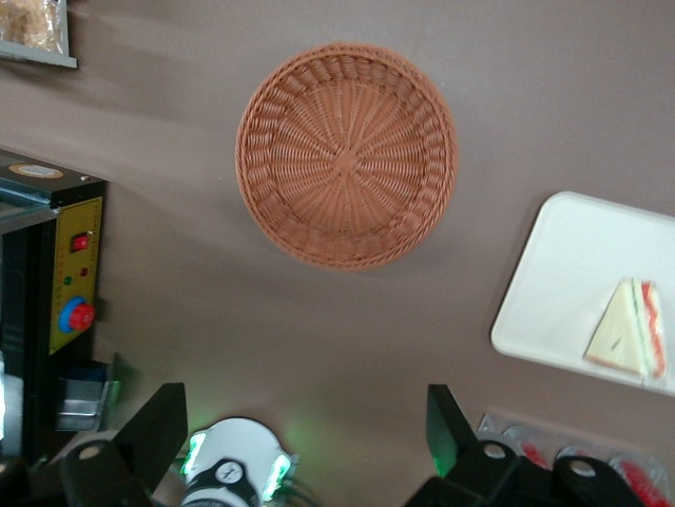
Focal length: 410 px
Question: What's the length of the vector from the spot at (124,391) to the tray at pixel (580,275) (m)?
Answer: approximately 0.802 m

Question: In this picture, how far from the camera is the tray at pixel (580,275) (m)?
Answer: approximately 0.617 m

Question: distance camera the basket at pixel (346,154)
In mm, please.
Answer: approximately 575 mm

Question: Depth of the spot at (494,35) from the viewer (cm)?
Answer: approximately 52.8 cm

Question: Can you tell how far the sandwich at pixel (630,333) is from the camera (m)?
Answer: approximately 0.577 m

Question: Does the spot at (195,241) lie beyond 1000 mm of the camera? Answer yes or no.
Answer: no

